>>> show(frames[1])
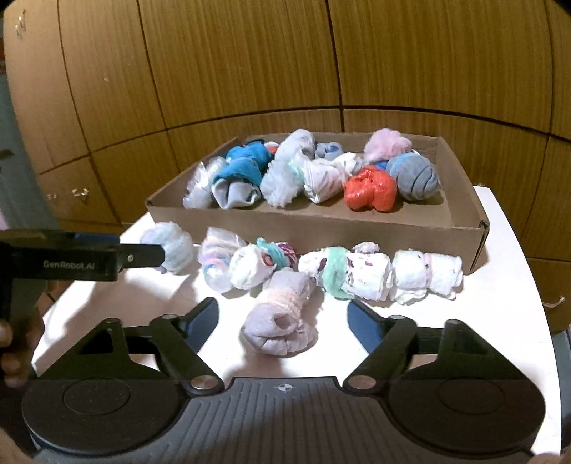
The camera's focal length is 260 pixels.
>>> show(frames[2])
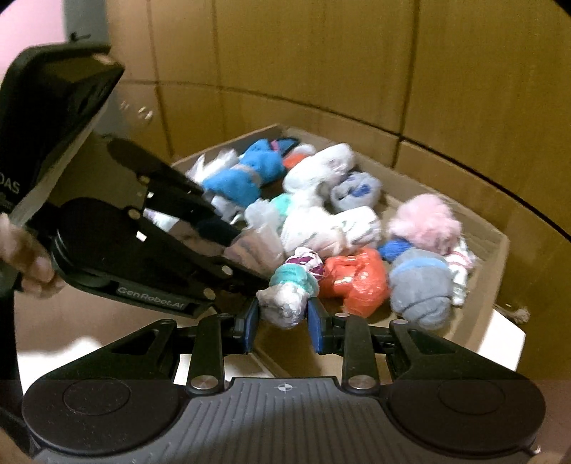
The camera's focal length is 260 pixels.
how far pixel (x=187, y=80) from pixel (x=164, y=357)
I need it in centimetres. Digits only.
54.5
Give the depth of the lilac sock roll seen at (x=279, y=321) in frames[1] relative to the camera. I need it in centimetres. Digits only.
12.9
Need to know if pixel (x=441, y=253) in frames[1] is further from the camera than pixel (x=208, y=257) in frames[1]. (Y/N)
N
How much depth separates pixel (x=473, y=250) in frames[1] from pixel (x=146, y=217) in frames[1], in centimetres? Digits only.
17.7
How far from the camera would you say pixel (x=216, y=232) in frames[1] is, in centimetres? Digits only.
21.3
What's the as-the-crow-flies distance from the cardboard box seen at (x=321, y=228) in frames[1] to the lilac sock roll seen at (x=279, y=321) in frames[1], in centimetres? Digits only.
8.4
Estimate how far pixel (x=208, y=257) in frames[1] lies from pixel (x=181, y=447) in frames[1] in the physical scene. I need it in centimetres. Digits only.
16.8
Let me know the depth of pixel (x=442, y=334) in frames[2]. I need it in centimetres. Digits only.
16.7
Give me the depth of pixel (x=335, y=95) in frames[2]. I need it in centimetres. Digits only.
25.6
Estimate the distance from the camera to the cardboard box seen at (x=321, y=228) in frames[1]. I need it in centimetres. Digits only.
19.1
